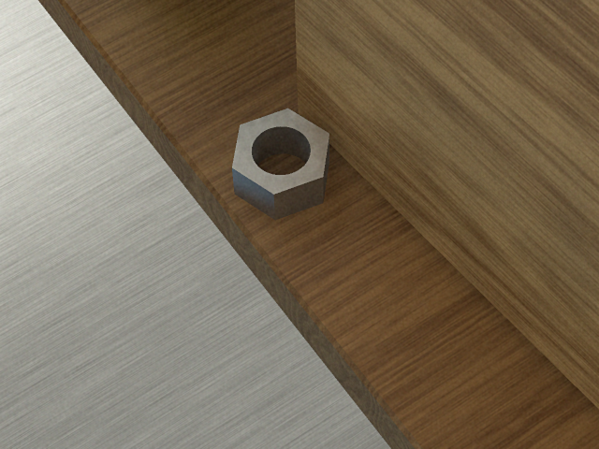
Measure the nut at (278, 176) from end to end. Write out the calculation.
Actual size ≈ 4.8 cm
Opposite edges: (273, 218), (288, 108)
Size in the image = √((288 − 273)² + (218 − 108)²) = 111 px
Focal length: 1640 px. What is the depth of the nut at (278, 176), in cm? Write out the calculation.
Depth = focal length × actual size ÷ size in the image = 1640 × 4.8 ÷ 111 = 70.9 cm
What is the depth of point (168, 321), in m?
1.46
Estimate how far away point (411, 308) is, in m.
0.67
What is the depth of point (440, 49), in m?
0.58
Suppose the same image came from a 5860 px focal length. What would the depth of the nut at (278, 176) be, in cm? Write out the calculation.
Depth = focal length × actual size ÷ size in the image = 5860 × 4.8 ÷ 111 = 253.4 cm
